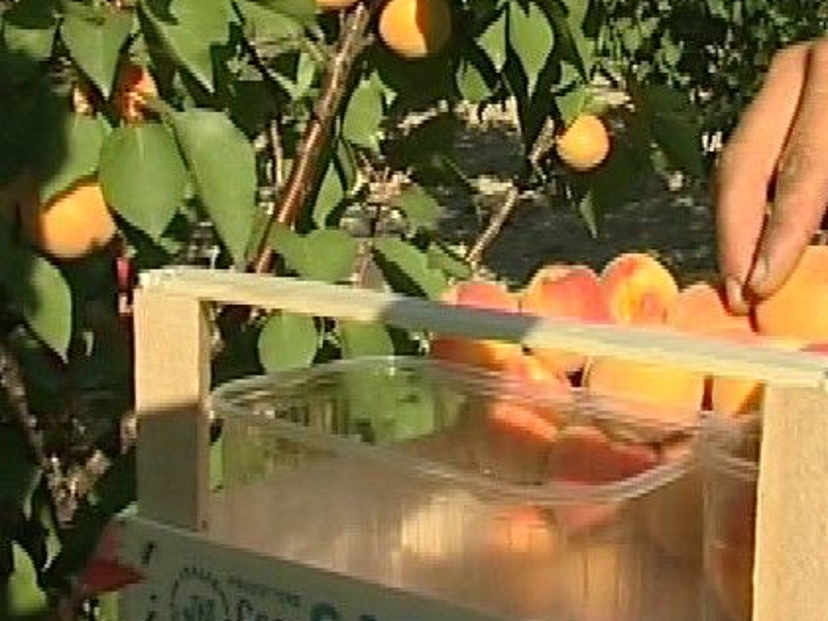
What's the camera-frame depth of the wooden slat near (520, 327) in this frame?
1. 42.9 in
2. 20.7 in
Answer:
1. 42.9 in
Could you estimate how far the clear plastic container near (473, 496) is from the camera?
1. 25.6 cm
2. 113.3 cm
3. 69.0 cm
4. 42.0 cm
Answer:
2. 113.3 cm
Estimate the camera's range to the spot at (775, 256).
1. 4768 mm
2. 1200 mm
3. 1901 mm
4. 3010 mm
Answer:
2. 1200 mm
